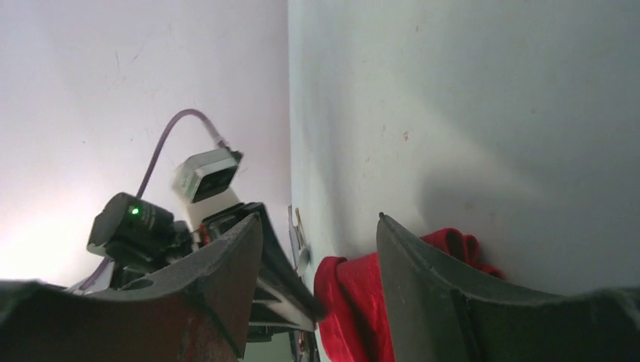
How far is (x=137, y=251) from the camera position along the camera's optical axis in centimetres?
31.3

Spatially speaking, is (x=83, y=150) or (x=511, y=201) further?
(x=83, y=150)

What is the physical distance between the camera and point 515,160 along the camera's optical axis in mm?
90

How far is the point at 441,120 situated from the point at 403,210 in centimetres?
5.5

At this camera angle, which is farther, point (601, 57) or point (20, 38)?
point (20, 38)

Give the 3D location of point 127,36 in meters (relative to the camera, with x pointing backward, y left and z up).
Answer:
(-0.624, 0.379, 0.281)

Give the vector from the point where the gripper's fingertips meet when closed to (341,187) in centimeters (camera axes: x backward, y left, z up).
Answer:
(-13.9, -1.8, 1.1)

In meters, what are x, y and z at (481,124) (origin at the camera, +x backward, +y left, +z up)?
(-0.103, -0.050, 0.018)

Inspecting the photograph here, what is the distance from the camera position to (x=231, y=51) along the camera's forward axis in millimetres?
676

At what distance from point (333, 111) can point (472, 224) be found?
210mm

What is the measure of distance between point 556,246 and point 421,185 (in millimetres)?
69

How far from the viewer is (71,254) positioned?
848 millimetres

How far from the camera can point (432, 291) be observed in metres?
0.08

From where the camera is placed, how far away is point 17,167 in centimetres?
70.5

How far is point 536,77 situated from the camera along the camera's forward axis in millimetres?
81

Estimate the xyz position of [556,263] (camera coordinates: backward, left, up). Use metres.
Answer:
(-0.080, -0.058, -0.020)

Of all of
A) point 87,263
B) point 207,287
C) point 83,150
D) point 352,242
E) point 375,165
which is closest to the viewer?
point 207,287

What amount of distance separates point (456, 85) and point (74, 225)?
973mm

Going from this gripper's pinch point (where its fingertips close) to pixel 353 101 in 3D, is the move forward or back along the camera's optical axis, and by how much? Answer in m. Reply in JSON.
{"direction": "forward", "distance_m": 0.086}

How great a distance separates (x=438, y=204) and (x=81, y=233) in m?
0.97

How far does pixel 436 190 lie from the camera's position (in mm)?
133

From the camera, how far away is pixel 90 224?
0.81 m

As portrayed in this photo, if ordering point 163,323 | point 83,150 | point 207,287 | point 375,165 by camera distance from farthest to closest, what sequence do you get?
point 83,150 → point 375,165 → point 207,287 → point 163,323

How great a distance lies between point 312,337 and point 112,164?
59.1 cm

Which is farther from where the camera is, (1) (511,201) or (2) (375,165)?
(2) (375,165)

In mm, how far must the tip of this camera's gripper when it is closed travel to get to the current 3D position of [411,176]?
48

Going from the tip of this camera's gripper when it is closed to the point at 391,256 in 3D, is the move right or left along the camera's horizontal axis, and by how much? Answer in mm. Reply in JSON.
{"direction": "right", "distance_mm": 27}
